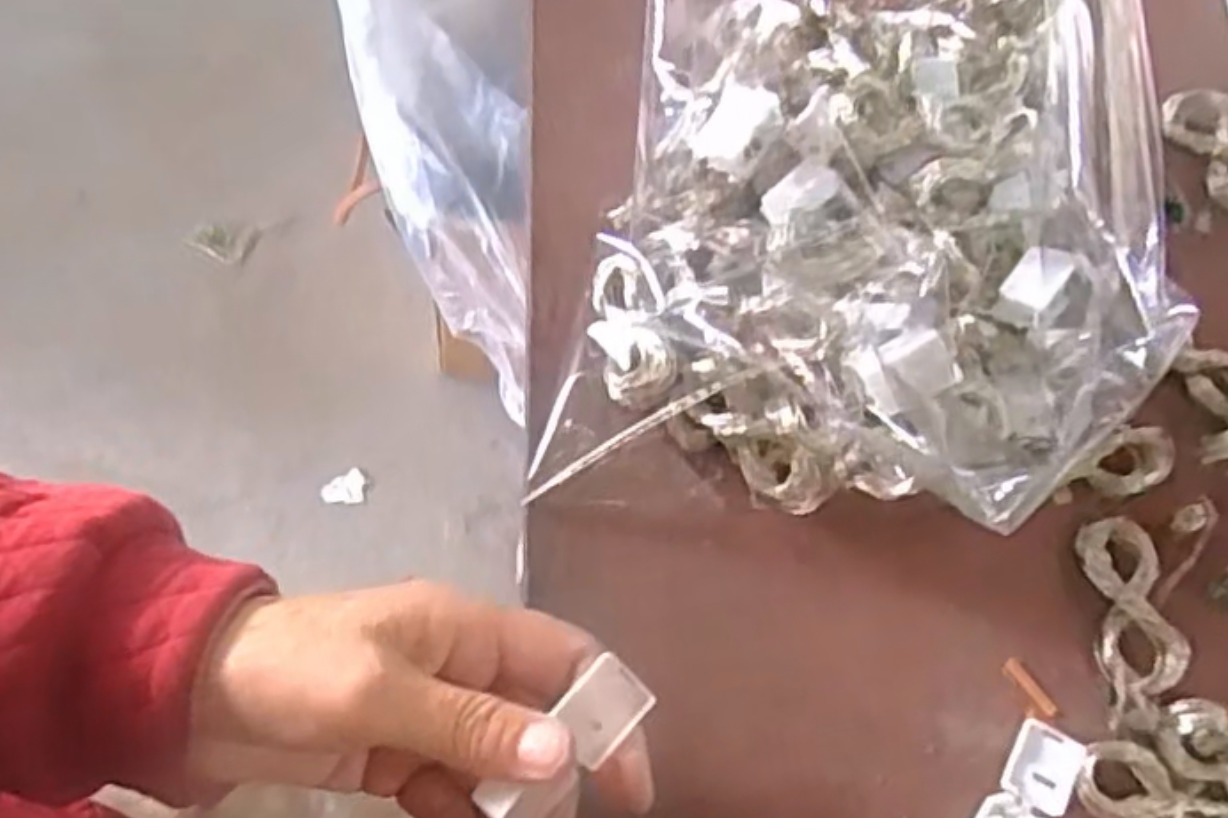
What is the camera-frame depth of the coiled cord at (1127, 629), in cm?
37.0
